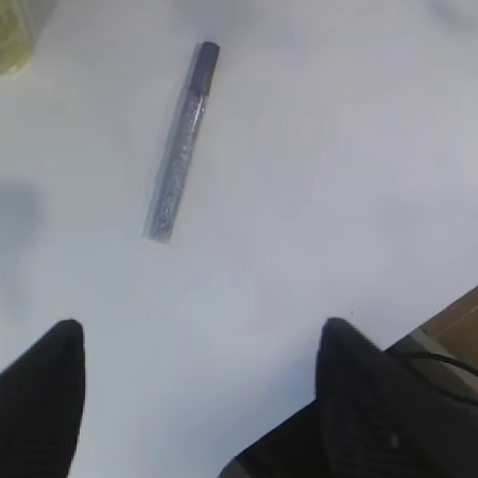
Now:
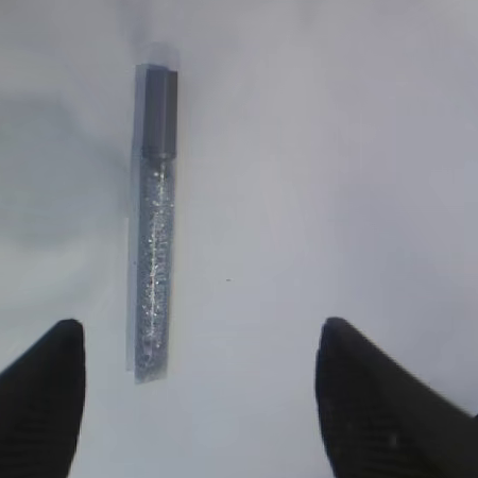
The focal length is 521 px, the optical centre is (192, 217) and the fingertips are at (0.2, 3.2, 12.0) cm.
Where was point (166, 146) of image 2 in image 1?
[205, 85]
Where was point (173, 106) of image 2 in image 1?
[213, 65]
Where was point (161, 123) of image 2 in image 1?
[205, 71]
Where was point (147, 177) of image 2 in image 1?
[189, 101]
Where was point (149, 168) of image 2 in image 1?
[192, 96]
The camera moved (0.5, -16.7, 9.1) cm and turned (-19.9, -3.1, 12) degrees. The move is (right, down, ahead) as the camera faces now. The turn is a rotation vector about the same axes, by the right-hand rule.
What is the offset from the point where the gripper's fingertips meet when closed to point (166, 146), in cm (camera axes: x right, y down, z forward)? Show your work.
Match in image 1: (205, 85)
Lens distortion: small
Corrected for the turn = (205, 85) rotated by (19.9, 3.1, -12) degrees = (184, -138)
Disparity in y = -138 - 146 = -284 px
Pixels from centre = -138 - 217 = -355 px
Depth = (focal length * move down - pixels from centre * move ahead) / disparity = (521 * (-16.7) - (-355) * 9.1) / (-284) = (-8700.7 - (-3230.5)) / (-284) = -5470.2 / (-284) = 19.3 cm
Right of the camera = (x - centre x) * depth / focal length = (166 - 192) * 19.3 / 521 = -1.0 cm
Down from the camera = (y - centre y) * depth / focal length = (146 - 217) * 19.3 / 521 = -2.6 cm
From the fingertips = (right, down, depth) - fingertips = (-1.0, -2.6, 19.3) - (0.2, 3.2, 12.0) = (-1.2, -5.8, 7.3) cm
If I closed now, would that point be between the fingertips? no
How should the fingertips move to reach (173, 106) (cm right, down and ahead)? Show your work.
Match in image 1: (213, 65)
Lens distortion: small
Corrected for the turn = (213, 65) rotated by (19.9, 3.1, -12) degrees = (188, -168)
Disparity in y = -168 - 106 = -274 px
Pixels from centre = -168 - 217 = -385 px
Depth = (focal length * move down - pixels from centre * move ahead) / disparity = (521 * (-16.7) - (-385) * 9.1) / (-274) = (-8700.7 - (-3503.5)) / (-274) = -5197.2 / (-274) = 19.0 cm
Right of the camera = (x - centre x) * depth / focal length = (173 - 192) * 19.0 / 521 = -0.7 cm
Down from the camera = (y - centre y) * depth / focal length = (106 - 217) * 19.0 / 521 = -4.0 cm
From the fingertips = (right, down, depth) - fingertips = (-0.7, -4.0, 19.0) - (0.2, 3.2, 12.0) = (-0.9, -7.2, 7.0) cm
If I closed now, would that point be between the fingertips? no
